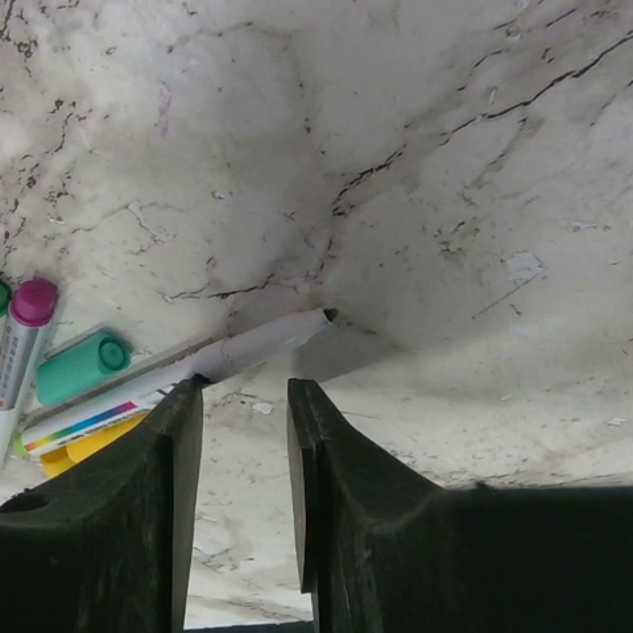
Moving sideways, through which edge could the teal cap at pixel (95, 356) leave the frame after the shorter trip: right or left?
left
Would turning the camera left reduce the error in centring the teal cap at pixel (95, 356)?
yes
